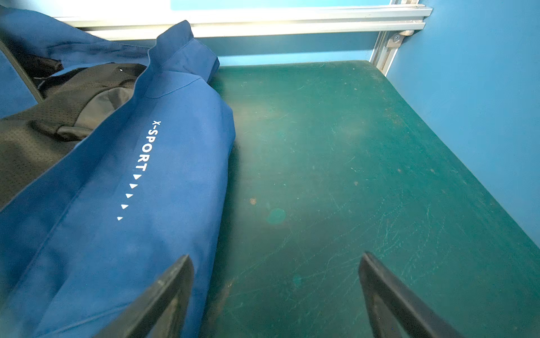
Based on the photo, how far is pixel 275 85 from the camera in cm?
34.6

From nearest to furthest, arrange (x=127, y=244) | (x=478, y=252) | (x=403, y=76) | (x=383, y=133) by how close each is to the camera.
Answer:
1. (x=127, y=244)
2. (x=478, y=252)
3. (x=383, y=133)
4. (x=403, y=76)

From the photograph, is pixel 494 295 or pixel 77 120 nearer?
pixel 494 295

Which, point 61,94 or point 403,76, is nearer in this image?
point 61,94

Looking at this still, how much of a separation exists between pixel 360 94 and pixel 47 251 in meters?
0.400

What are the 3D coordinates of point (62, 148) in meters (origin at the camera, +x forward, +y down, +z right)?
(0.171, -0.007, -0.190)

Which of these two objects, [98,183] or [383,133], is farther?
[383,133]

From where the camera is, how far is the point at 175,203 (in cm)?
15.0

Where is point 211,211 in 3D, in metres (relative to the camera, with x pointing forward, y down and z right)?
(0.153, 0.041, -0.048)

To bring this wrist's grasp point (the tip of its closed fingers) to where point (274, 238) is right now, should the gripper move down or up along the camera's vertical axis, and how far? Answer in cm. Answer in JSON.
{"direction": "down", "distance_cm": 2.1}

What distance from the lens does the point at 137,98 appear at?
198mm

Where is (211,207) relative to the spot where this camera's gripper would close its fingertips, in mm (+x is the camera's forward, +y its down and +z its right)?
(60, -12, -47)

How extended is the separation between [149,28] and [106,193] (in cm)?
27.3

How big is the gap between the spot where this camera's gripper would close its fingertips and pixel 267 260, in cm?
7.9

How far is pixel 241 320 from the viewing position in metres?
0.140

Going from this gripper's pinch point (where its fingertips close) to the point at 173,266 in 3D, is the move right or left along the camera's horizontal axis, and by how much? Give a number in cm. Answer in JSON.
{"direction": "left", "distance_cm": 3.9}

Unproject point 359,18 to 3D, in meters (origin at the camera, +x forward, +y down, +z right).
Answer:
(0.314, -0.216, 0.148)

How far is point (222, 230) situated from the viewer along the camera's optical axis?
0.181m

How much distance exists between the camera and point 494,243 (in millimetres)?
179

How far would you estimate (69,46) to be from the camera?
0.955 feet

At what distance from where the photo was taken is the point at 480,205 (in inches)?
8.04

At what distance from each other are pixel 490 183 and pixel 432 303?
0.576ft

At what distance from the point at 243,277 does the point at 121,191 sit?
0.385 feet

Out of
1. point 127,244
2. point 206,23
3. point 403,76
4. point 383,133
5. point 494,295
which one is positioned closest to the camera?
point 127,244

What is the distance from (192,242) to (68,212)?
8.4 centimetres

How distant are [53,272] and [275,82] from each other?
1.108 feet

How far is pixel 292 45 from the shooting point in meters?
0.377
